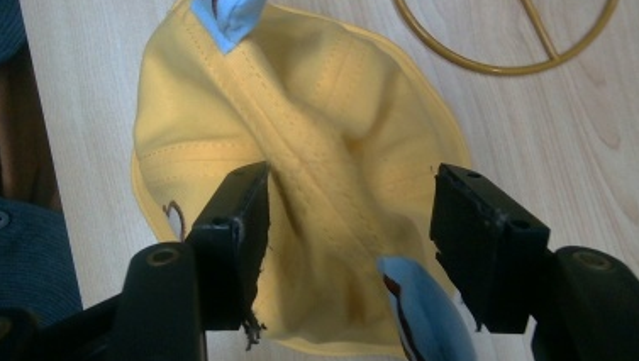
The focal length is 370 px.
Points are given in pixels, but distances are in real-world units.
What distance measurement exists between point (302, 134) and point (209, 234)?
0.040 meters

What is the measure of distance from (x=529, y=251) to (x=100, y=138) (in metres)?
0.234

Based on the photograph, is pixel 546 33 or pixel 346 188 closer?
pixel 346 188

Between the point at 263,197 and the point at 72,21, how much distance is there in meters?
0.219

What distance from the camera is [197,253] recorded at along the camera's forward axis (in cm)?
7.1

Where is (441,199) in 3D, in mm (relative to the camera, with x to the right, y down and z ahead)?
(32, 5, 97)

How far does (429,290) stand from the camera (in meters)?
0.082

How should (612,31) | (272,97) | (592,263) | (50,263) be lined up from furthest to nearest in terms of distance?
(50,263), (612,31), (272,97), (592,263)

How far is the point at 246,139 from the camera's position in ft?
0.408

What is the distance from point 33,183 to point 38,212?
0.024m

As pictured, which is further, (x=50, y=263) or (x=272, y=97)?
(x=50, y=263)

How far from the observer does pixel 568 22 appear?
24.4 cm

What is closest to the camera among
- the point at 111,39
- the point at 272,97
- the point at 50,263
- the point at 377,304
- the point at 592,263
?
the point at 592,263

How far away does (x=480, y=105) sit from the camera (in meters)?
0.238

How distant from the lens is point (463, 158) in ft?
0.750

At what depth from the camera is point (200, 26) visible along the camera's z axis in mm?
117

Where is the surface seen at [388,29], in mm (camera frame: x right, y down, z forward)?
(45, -97, 236)

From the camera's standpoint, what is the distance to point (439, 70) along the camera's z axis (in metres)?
0.237

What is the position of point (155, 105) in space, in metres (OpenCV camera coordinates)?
(-0.067, -0.030, 0.148)

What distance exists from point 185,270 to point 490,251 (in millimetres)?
59

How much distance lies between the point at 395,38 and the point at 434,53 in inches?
1.07

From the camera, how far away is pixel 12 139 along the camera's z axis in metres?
0.250
